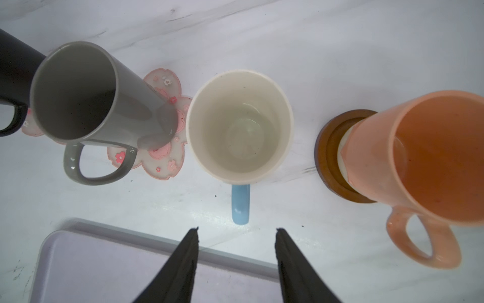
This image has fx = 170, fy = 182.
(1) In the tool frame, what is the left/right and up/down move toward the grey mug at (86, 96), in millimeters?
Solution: The gripper should go 153 millimeters left and 53 millimeters up.
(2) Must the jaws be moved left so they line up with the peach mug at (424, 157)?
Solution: No
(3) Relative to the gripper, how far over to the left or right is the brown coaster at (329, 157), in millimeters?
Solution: My estimate is 116 millimeters right.
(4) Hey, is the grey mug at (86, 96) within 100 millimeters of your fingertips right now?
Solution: No
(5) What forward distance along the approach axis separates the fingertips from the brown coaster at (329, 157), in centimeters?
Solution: Looks like 12 centimeters.
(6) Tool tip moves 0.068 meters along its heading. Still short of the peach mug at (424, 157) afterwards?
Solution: Yes
